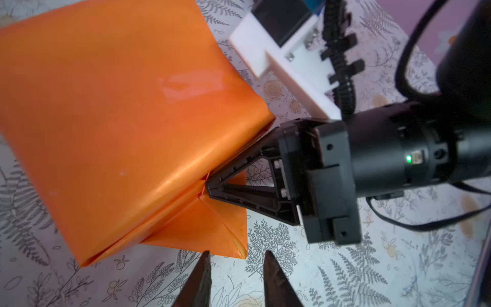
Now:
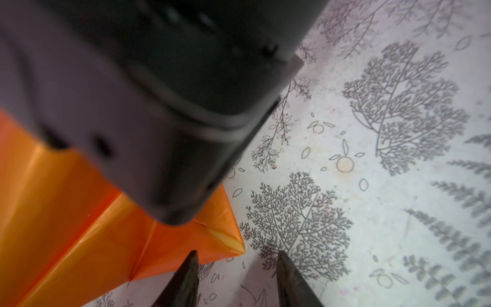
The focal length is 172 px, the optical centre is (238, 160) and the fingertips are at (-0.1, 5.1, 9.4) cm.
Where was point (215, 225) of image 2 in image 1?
[233, 232]
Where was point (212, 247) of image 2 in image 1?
[222, 245]
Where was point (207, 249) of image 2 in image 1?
[218, 245]
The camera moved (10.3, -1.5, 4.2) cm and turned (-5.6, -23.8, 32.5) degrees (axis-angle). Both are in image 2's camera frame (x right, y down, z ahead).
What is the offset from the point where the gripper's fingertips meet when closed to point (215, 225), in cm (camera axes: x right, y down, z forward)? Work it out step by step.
Same point in image 1: (233, 232)
Lens distortion: small
Without the rotation = (233, 232) rotated by (5.6, 23.8, -32.5) degrees = (343, 191)
Disparity in x = 343 - 215 = 128 px
Pixels from centre = 343 - 238 = 105 px
Depth = (focal length * move right - pixels from centre * move ahead) / disparity = (172 * 10.3 - 105 * 4.2) / 128 = (1771.6 - 441) / 128 = 1330.6 / 128 = 10.4 cm
Right of the camera ~ -1.4 cm
Down from the camera ~ 3.7 cm
From the fingertips = (right, down, depth) - fingertips = (-1.4, 3.7, 10.4) - (-0.1, 5.1, 9.4) = (-1.3, -1.4, 1.0) cm
Would the fingertips close on that exact spot? no
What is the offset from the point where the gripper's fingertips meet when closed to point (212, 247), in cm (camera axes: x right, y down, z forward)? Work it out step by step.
Same point in image 1: (222, 245)
Lens distortion: small
Without the rotation = (222, 245) rotated by (5.6, 23.8, -32.5) degrees = (339, 208)
Disparity in x = 339 - 212 = 127 px
Pixels from centre = 339 - 238 = 101 px
Depth = (focal length * move right - pixels from centre * move ahead) / disparity = (172 * 10.3 - 101 * 4.2) / 127 = (1771.6 - 424.2) / 127 = 1347.4 / 127 = 10.6 cm
Right of the camera ~ -1.6 cm
Down from the camera ~ 5.0 cm
From the fingertips = (right, down, depth) - fingertips = (-1.6, 5.0, 10.6) - (-0.1, 5.1, 9.4) = (-1.5, -0.1, 1.2) cm
Would the fingertips close on that exact spot? maybe
